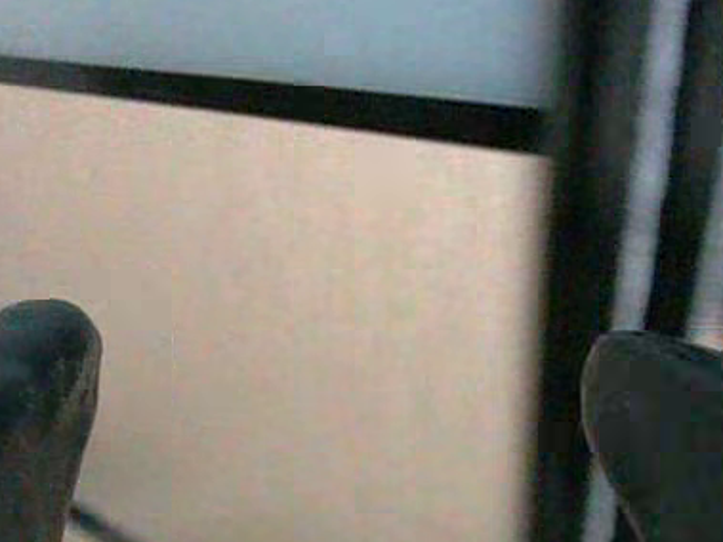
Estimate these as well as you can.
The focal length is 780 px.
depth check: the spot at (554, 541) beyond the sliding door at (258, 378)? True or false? false
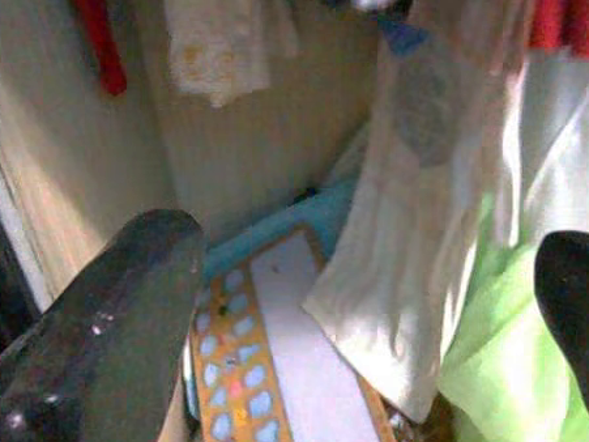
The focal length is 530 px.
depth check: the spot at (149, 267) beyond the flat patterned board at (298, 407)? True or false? false
